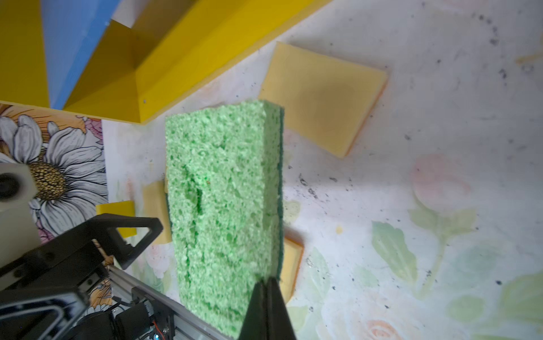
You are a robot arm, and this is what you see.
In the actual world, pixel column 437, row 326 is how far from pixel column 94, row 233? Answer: Somewhere around 34.0 centimetres.
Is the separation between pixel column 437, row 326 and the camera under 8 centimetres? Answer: No.
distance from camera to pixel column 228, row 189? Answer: It's about 9.3 centimetres away.
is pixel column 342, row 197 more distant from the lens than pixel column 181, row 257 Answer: Yes.
